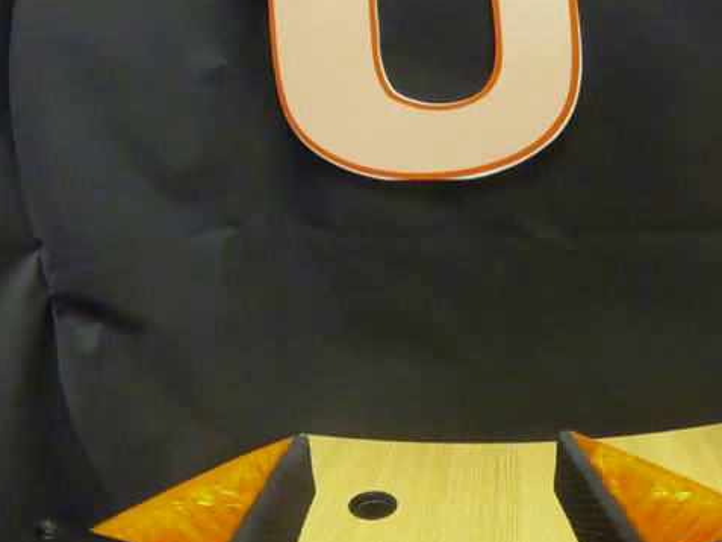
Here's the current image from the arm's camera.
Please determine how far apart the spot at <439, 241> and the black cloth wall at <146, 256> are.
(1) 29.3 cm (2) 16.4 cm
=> 1
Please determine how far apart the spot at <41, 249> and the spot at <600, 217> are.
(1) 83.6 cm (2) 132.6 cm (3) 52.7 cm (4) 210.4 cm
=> 3
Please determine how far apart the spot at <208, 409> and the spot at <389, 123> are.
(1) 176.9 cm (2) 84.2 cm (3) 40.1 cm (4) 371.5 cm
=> 3
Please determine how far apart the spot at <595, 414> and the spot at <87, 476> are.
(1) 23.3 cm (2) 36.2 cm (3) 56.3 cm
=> 3
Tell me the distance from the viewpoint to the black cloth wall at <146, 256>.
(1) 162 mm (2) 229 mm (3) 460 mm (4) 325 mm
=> 3
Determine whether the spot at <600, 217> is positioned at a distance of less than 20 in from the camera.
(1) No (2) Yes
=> 2
